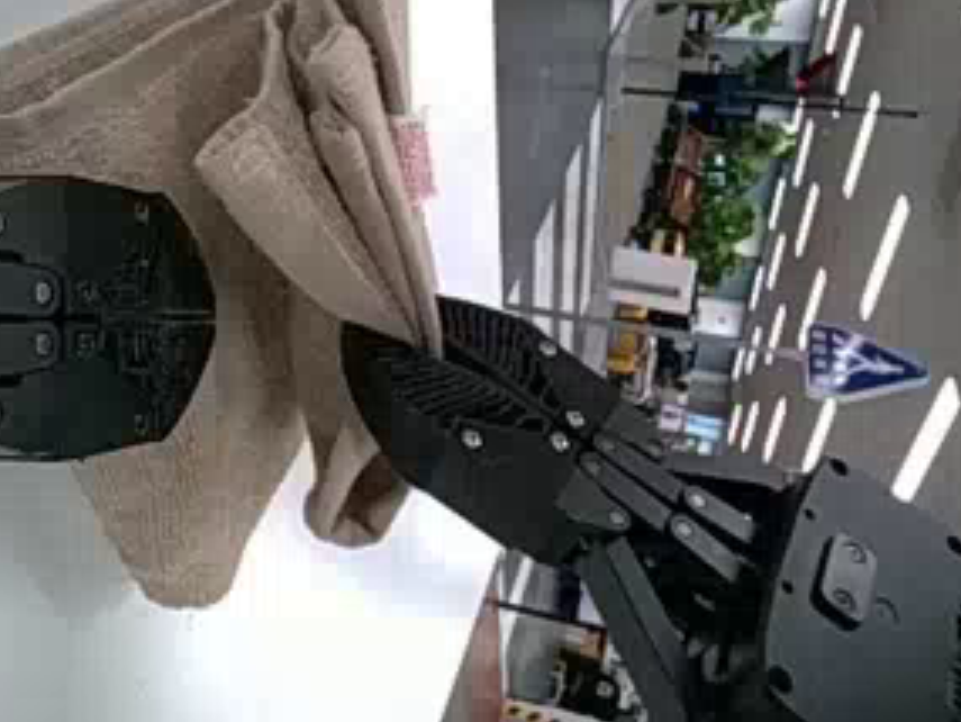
which is deeper the blue sign at (x=858, y=369) or the cloth at (x=214, y=92)
The more distant is the blue sign.
What is the distance between the cloth at (x=214, y=92) and the blue sign at (x=858, y=369), measured point to point?
Roughly 3.44m in a straight line.
How far does the blue sign at (x=858, y=369) extend at its longest?
I'd say 0.49m.
